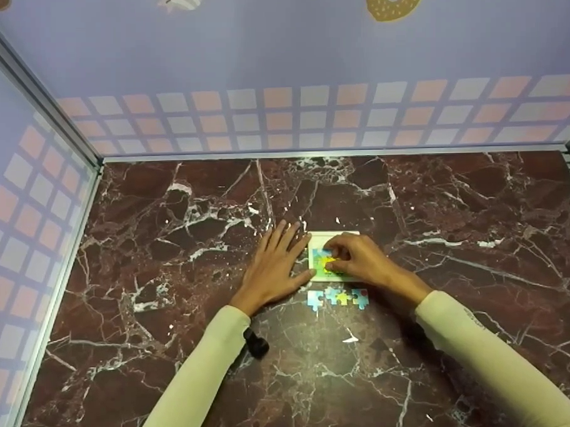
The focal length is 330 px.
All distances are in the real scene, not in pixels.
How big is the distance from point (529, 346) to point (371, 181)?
0.422 m

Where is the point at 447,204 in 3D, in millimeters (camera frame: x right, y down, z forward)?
(356, -20, 753)

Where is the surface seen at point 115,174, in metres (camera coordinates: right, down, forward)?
(-0.436, -0.100, 0.810)

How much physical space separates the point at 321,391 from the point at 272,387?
8.5 centimetres

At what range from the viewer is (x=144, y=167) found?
822 millimetres

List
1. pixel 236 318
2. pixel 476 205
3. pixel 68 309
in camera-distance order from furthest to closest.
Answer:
pixel 476 205, pixel 68 309, pixel 236 318

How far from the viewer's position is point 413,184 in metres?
0.778

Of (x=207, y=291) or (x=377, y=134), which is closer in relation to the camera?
(x=207, y=291)

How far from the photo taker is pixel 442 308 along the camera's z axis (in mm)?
520

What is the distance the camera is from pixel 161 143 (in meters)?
0.829

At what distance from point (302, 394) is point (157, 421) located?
0.796 ft

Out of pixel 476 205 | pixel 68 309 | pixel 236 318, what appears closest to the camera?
pixel 236 318

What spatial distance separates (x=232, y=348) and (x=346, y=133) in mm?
556

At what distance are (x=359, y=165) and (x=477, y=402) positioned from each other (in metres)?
0.512

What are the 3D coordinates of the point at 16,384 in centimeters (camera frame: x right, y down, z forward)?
(-54.0, 34.5, 61.3)

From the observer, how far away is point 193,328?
2.048ft

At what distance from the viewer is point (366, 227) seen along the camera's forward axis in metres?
0.725

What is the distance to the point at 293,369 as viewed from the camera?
59.1 centimetres

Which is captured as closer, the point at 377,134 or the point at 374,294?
the point at 374,294

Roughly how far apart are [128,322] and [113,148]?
0.472 m

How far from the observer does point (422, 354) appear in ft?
1.975

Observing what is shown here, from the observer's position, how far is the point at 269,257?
0.659 meters
